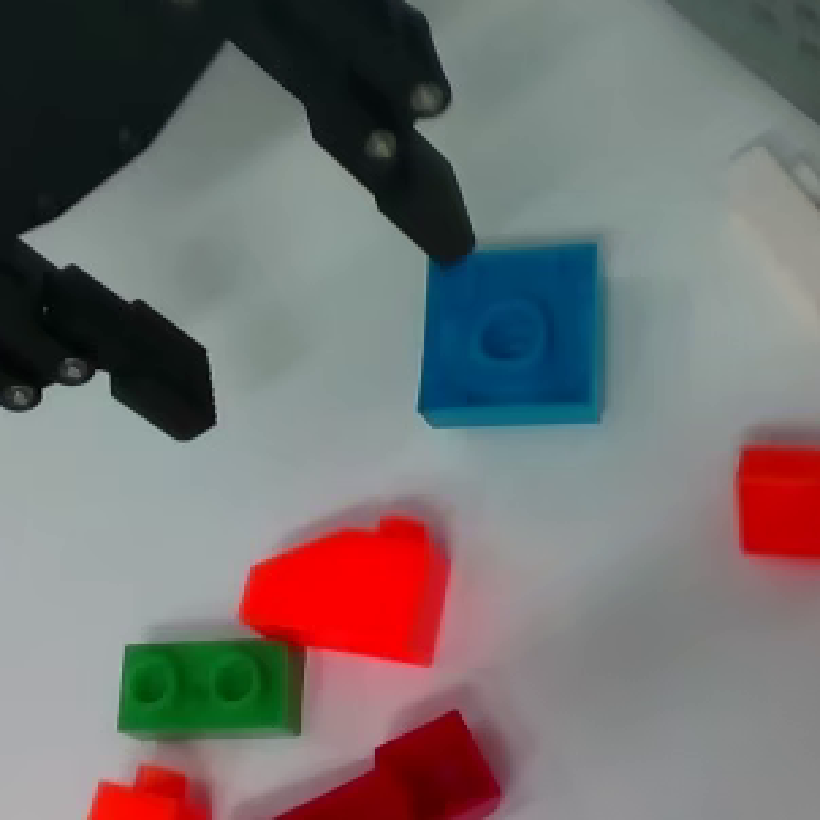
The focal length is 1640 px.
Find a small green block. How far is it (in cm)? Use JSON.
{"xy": [213, 685], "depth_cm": 28.7}
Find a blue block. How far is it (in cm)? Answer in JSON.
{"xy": [514, 338], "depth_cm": 29.6}
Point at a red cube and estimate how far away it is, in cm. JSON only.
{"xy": [786, 487], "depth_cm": 26.8}
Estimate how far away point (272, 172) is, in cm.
34.2
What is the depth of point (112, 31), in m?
0.210
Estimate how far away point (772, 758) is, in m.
0.264
